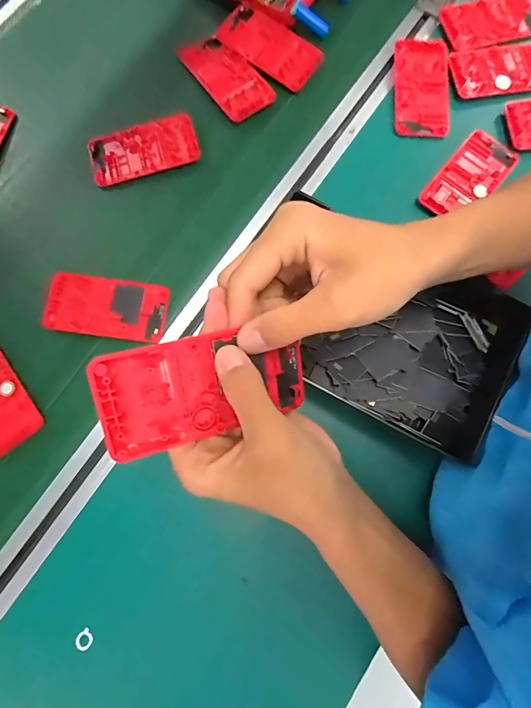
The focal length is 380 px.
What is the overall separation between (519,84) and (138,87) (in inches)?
21.24

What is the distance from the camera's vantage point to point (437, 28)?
1.514ft

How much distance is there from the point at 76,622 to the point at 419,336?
0.588 meters

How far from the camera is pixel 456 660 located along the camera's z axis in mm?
249

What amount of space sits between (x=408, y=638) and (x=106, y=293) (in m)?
0.399

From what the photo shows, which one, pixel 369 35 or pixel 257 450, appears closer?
pixel 257 450

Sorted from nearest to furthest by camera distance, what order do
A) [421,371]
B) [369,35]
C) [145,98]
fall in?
[421,371]
[369,35]
[145,98]

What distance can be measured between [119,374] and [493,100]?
523mm

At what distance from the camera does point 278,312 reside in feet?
0.692

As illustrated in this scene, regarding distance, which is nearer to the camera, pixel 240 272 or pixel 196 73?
pixel 240 272

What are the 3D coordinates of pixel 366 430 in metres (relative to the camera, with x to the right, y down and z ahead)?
(0.102, 0.078, 0.384)

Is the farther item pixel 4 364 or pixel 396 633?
pixel 4 364

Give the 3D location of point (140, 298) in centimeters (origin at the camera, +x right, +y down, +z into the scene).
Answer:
(-13.1, -5.9, 39.7)

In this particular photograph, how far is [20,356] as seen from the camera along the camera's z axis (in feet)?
1.270

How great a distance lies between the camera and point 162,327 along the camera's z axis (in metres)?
0.393

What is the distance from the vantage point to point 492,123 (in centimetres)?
45.8

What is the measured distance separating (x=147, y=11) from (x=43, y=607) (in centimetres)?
83.6

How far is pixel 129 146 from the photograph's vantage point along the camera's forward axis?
17.14 inches

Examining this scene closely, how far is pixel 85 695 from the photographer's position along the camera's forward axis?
0.473 m

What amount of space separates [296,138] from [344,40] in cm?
15.3

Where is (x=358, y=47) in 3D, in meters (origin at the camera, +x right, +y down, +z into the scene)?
(0.125, -0.413, 0.512)

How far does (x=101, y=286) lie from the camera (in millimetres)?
401

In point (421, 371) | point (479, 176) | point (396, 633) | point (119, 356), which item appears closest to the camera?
point (119, 356)
